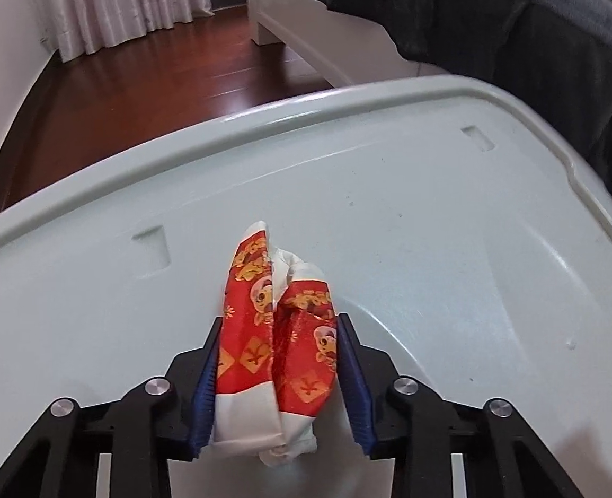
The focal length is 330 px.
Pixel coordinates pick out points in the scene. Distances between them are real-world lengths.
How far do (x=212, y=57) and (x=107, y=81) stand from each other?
444 mm

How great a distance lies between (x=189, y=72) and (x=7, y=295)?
1106 mm

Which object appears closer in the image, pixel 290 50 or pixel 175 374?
pixel 175 374

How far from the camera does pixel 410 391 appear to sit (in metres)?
0.075

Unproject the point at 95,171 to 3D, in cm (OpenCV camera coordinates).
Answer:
(-13.1, -4.9, 17.0)

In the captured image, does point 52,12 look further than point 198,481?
Yes

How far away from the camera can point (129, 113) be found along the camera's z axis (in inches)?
33.78

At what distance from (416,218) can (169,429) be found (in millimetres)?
148

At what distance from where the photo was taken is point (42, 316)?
0.411 feet

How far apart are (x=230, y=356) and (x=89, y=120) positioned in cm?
113.0

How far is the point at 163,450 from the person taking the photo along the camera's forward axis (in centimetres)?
6.1

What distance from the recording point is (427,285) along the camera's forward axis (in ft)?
0.473

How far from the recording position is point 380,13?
391 millimetres

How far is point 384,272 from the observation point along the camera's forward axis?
14.7 cm

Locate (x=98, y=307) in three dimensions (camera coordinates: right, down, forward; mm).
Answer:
(-98, 28, 131)

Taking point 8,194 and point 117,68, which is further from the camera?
point 117,68

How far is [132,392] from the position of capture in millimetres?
69

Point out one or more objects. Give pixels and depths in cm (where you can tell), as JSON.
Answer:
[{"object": "dark blanket", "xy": [520, 9]}, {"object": "pale grey plastic lid", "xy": [440, 248], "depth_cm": 15.5}]
